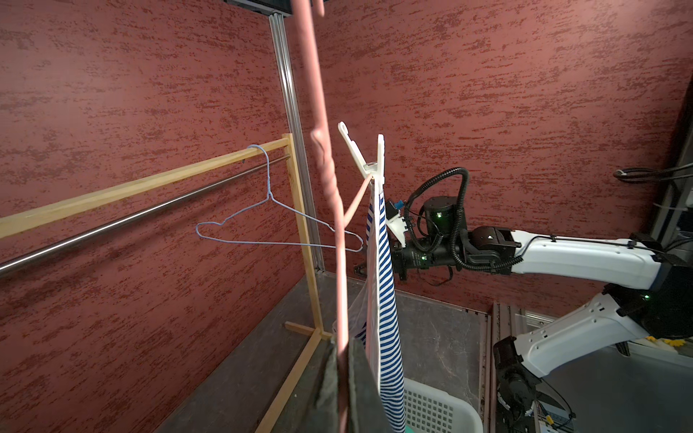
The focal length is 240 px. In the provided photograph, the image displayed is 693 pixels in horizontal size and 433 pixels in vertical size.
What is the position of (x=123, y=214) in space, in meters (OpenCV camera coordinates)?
(-0.474, 0.000, 0.521)

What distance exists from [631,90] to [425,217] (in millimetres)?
521

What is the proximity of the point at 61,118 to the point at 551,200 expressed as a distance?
1.091 metres

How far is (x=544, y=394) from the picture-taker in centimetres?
57.3

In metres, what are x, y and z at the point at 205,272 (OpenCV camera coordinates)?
(-0.396, 0.155, 0.697)

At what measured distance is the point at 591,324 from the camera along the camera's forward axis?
1.391ft

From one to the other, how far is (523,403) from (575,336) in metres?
0.188

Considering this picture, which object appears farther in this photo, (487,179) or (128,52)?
(487,179)

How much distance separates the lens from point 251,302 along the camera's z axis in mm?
854

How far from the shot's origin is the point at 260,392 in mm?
659

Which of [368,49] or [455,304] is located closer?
[368,49]

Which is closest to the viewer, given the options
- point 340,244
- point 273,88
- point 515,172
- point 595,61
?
point 340,244

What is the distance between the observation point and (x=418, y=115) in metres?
0.734

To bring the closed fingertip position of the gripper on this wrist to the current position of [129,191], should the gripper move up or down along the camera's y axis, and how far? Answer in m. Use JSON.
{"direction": "up", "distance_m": 0.077}

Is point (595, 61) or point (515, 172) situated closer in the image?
point (595, 61)

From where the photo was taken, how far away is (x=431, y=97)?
700mm

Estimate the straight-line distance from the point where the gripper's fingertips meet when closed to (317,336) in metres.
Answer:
0.748

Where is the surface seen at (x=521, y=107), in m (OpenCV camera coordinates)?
(0.448, -0.253, 0.612)

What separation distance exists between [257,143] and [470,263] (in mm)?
711

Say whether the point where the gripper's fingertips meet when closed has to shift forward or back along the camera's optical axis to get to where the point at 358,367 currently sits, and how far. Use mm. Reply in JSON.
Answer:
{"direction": "back", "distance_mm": 17}

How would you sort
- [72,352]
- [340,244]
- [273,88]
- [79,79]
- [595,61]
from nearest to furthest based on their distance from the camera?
1. [340,244]
2. [79,79]
3. [72,352]
4. [595,61]
5. [273,88]

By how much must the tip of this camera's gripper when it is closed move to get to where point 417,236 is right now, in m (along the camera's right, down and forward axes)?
(0.153, -0.008, 0.412)

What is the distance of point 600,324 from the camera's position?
41.2cm

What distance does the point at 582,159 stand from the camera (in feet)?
1.944

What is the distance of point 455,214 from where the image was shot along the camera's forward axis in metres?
0.435

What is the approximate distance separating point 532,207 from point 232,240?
0.887 m

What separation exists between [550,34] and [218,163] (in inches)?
29.34
